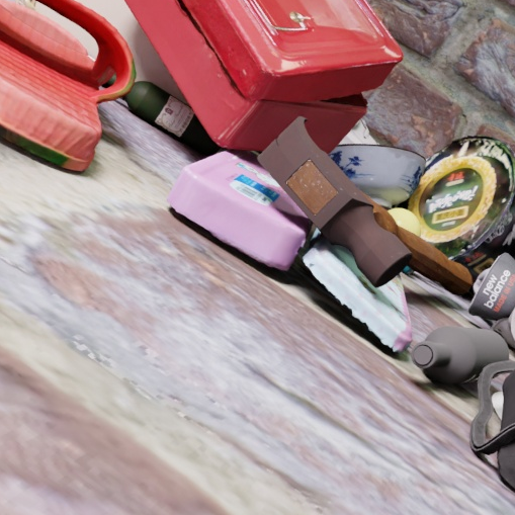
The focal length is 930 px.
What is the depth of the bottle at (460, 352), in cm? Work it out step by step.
Edges: (410, 354), (510, 354)
True size ≈ 5.3 cm
Size in pixels = 510 - 410 = 100 px
Distance from the camera = focal length · true size / size in pixels = 930 · 5.3 / 100 = 49.3 cm
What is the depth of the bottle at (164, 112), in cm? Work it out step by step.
Edges: (126, 92), (218, 147)
True size ≈ 7.6 cm
Size in pixels = √((218 - 126)² + (147 - 92)²) = 107 px
Distance from the camera = focal length · true size / size in pixels = 930 · 7.6 / 107 = 66.1 cm
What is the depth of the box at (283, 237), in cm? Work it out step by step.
Edges: (178, 176), (411, 326)
True size ≈ 16.8 cm
Size in pixels = √((411 - 178)² + (326 - 176)²) = 277 px
Distance from the camera = focal length · true size / size in pixels = 930 · 16.8 / 277 = 56.4 cm
